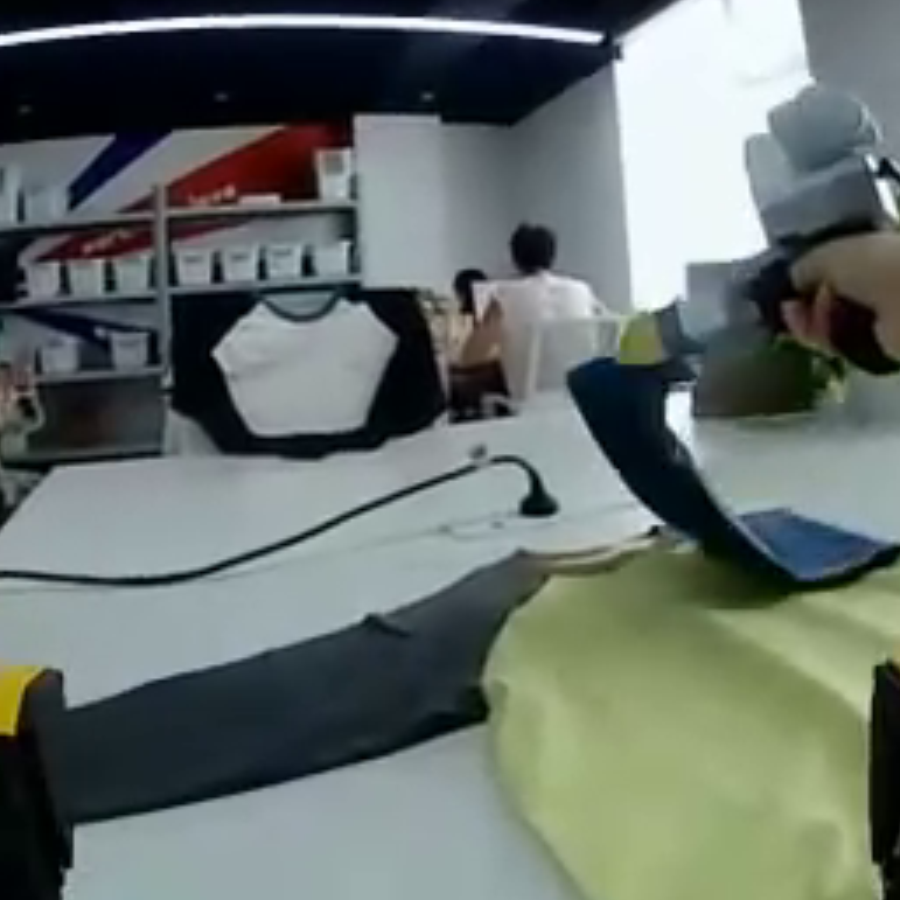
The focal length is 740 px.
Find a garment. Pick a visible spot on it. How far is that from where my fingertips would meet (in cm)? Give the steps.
Where the fingertips would meet: pixel (463, 632), depth ≈ 12.4 cm
Garment: pixel (299, 372), depth ≈ 125.1 cm
Forward = object depth - fingertip depth = 125.1 - 12.4 = 112.7 cm
Right of the fingertips ≈ -30.7 cm
Down from the fingertips ≈ -0.9 cm
Distance = sqrt(forward^2 + right^2 + down^2) = sqrt(112.7^2 + (-30.7)^2 + (-0.9)^2) = 116.8 cm
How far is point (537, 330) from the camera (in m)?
2.95
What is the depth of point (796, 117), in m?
0.33
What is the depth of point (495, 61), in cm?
510.8
